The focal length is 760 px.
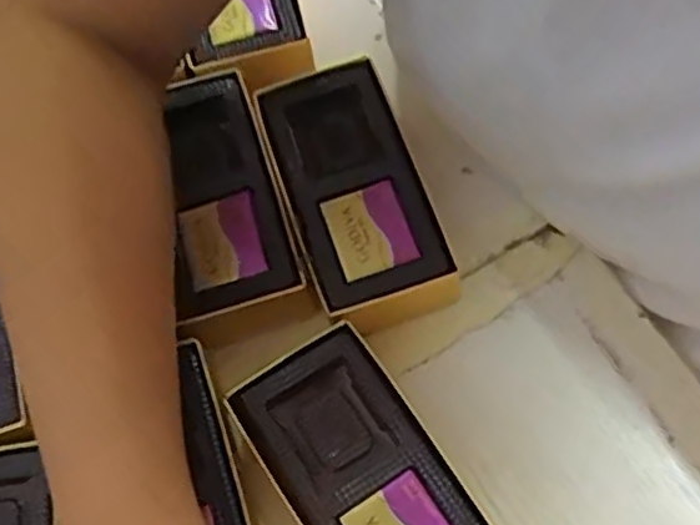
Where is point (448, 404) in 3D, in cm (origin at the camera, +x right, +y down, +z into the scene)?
(4.1, 5.9, 30.8)

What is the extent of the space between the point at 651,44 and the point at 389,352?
155 millimetres

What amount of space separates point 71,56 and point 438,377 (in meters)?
0.178

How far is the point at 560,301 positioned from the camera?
1.061 feet

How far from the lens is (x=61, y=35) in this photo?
265mm

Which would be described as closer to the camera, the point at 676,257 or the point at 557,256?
the point at 676,257

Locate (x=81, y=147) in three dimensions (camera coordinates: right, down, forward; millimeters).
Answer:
(-89, -37, 267)

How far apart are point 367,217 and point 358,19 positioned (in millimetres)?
174

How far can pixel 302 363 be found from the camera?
0.290 m

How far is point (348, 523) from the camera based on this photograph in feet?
0.853

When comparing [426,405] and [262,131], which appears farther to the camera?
[262,131]

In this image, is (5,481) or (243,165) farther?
(243,165)

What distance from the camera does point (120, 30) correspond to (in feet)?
0.913

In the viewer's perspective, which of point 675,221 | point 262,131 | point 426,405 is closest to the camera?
point 675,221

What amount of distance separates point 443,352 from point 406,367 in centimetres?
1.7

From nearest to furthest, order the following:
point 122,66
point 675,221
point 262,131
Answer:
point 675,221 < point 122,66 < point 262,131

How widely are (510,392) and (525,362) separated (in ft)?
0.048

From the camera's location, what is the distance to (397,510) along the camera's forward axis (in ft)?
0.858

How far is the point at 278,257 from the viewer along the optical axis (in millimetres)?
313

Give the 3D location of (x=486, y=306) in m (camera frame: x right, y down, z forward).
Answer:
(0.059, 0.019, 0.325)

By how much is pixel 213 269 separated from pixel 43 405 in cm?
9.2

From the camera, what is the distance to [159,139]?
0.288 metres

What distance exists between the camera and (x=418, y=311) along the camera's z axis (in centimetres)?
32.8
